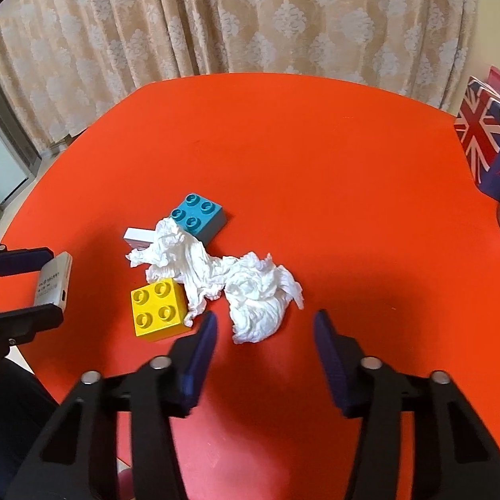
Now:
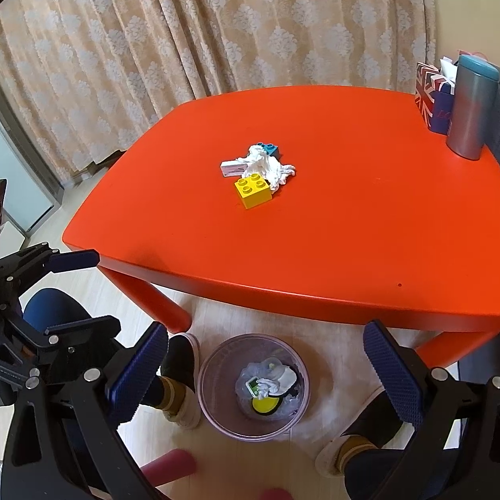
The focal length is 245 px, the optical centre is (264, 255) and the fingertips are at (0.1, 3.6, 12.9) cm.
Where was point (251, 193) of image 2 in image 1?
[149, 330]
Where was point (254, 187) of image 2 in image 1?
[156, 319]
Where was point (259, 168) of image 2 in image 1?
[172, 269]
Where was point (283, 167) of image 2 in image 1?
[215, 268]
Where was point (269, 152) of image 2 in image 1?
[198, 225]
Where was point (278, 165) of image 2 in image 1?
[206, 264]
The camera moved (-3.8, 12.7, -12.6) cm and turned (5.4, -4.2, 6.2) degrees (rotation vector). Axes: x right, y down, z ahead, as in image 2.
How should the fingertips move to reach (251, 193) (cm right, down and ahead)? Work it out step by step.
In image 1: (149, 330)
Lens distortion: large, but it has little effect on this depth
With the camera's turn undone = (149, 330) rotated by (-5.4, 4.2, -6.2) degrees = (176, 365)
Disparity in y = 365 - 193 = 172 px
Pixels from centre = 365 - 255 = 110 px
Depth = (focal length * move down - pixels from centre * move ahead) / disparity = (245 * 12.7 - 110 * (-12.6)) / 172 = (3111.5 - (-1386)) / 172 = 4497.5 / 172 = 26.1 cm
Right of the camera ≈ -1.4 cm
Down from the camera ≈ -6.8 cm
Offset = (right, down, depth) - fingertips = (-1.4, -6.8, 26.1) - (0.1, 3.6, 12.9) = (-1.5, -10.4, 13.2) cm
If I closed now, would that point be between the fingertips? no
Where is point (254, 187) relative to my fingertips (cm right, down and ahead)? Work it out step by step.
In image 1: (156, 319)
Lens distortion: large, but it has little effect on this depth
With the camera's turn undone = (156, 319) rotated by (-5.4, 4.2, -6.2) degrees = (183, 353)
Disparity in y = 353 - 187 = 166 px
Pixels from centre = 353 - 255 = 98 px
Depth = (focal length * move down - pixels from centre * move ahead) / disparity = (245 * 12.7 - 98 * (-12.6)) / 166 = (3111.5 - (-1234.8)) / 166 = 4346.3 / 166 = 26.2 cm
Right of the camera ≈ -1.0 cm
Down from the camera ≈ -7.4 cm
Offset = (right, down, depth) - fingertips = (-1.0, -7.4, 26.2) - (0.1, 3.6, 12.9) = (-1.1, -11.0, 13.3) cm
If I closed now, would that point be between the fingertips? no
